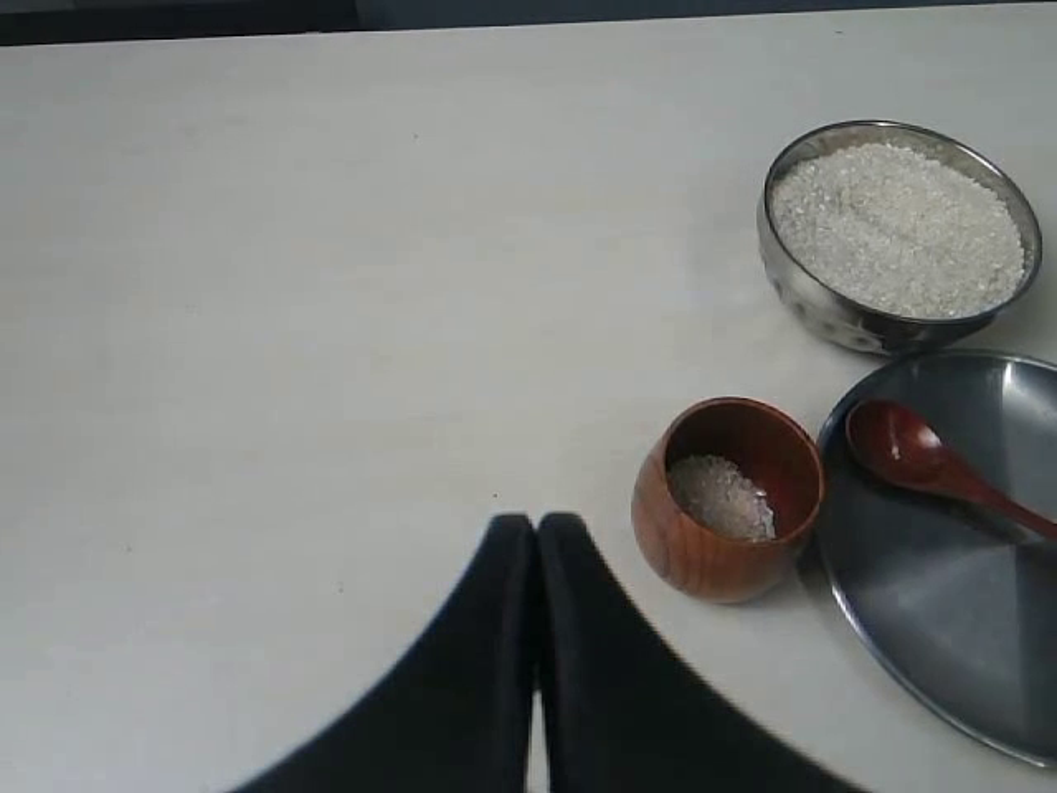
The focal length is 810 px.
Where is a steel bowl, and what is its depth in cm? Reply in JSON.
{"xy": [831, 314], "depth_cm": 40.4}
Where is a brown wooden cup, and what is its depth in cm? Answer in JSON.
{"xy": [702, 562], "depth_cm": 32.6}
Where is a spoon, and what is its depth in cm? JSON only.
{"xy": [894, 445], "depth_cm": 41.1}
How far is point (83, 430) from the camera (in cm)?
41.5
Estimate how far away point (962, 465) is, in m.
0.40
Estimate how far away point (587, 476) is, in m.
0.41
